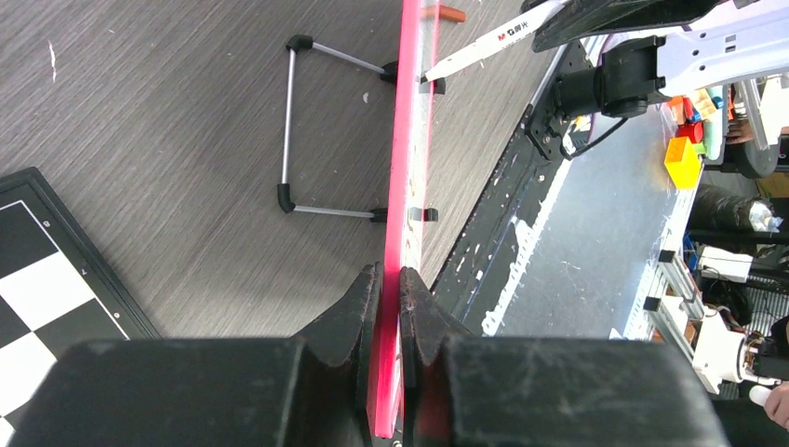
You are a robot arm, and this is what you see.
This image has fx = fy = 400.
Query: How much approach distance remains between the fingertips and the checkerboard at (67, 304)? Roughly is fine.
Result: Looking down the gripper's axis, the fingertips are behind the checkerboard at (67, 304) by 41 millimeters.
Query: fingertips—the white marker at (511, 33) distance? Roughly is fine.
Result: Right now, the white marker at (511, 33) is 132 millimeters from the gripper tips.
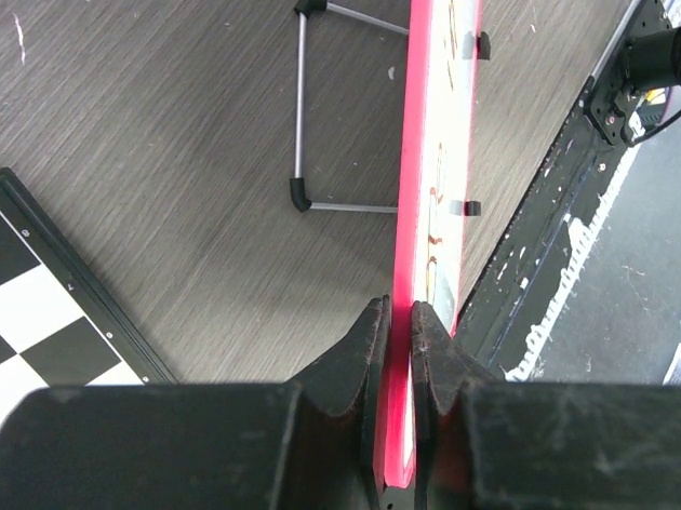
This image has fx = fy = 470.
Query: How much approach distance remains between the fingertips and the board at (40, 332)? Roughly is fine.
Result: Looking down the gripper's axis, the fingertips are behind the board at (40, 332) by 48 millimeters.
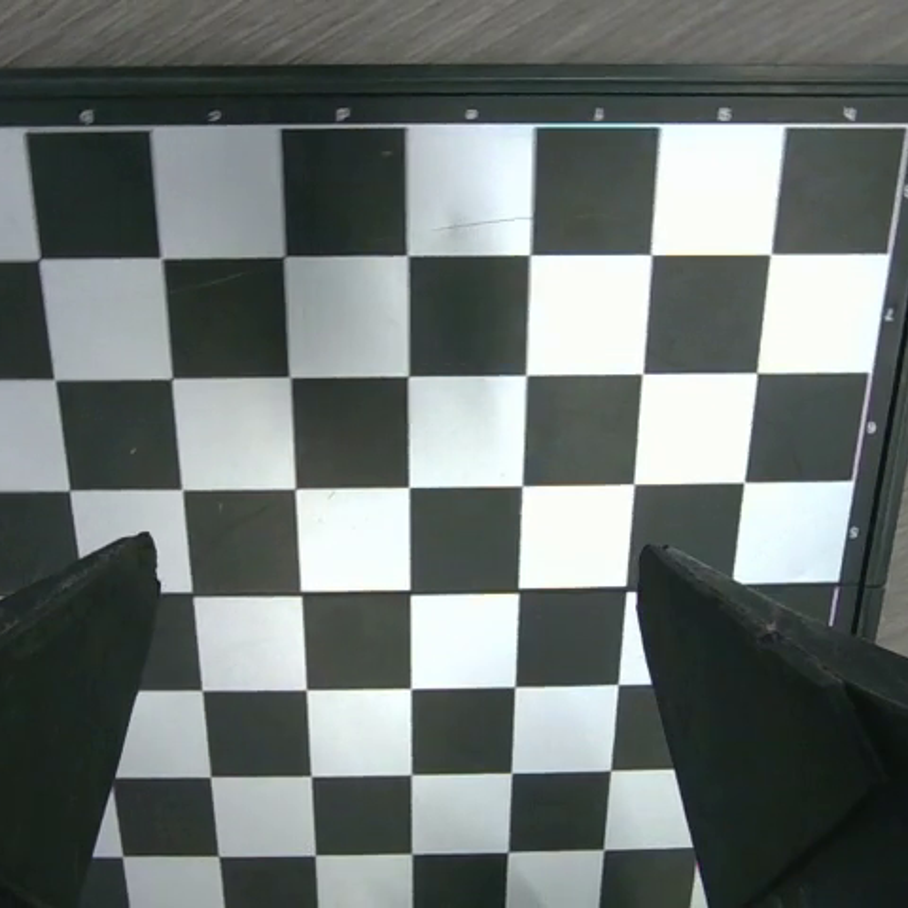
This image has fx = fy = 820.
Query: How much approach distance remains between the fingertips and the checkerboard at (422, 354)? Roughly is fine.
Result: Looking down the gripper's axis, the fingertips are behind the checkerboard at (422, 354) by 100 millimeters.
